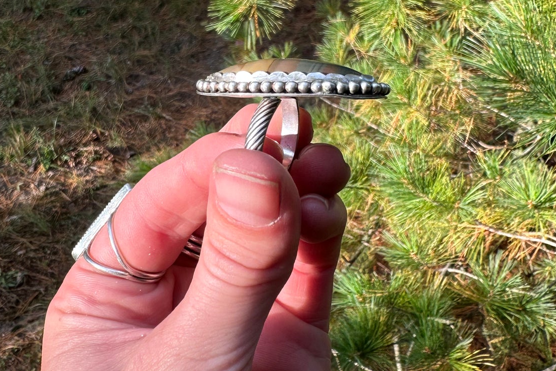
Question: Say the depth of the silver ring located at (x=126, y=266). I need it in centimeters.
Answer: 22.0 centimetres

Question: What depth would a depth sensor at the camera report for the beaded silver bezel located at (x=291, y=84)? I need it in centimeters.
Answer: 17.3 centimetres

Question: quick check: point (x=322, y=262) or point (x=155, y=361) closer to cam?
Answer: point (x=155, y=361)

Question: Judging from the image, how far is the silver ring located at (x=126, y=266) from the beaded silver bezel located at (x=291, y=84)? I need it in centimeters.
Answer: 7.5 centimetres

Question: Give me the range from the camera to point (x=317, y=265). I need it in centimeters.
Answer: 23.2 centimetres

Question: What is the distance between the camera and point (x=460, y=213)? I need it in centimeters.
Answer: 29.7 centimetres

Question: How long would a straight line from point (x=460, y=213) to point (x=155, y=361) be? I need it in centimeters.
Answer: 15.0 centimetres

